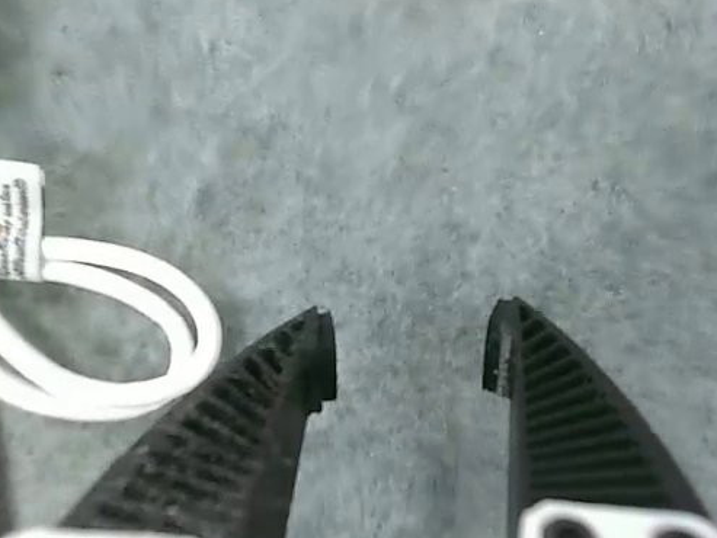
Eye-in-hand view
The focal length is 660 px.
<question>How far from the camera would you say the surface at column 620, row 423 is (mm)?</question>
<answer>95mm</answer>
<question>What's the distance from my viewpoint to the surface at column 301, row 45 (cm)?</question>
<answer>17.4cm</answer>
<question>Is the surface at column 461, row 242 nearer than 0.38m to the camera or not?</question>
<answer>yes</answer>
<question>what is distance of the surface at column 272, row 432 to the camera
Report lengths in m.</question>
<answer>0.100m</answer>
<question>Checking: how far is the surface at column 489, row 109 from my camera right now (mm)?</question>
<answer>171mm</answer>
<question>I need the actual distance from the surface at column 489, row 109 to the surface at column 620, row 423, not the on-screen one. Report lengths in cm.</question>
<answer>10.0cm</answer>
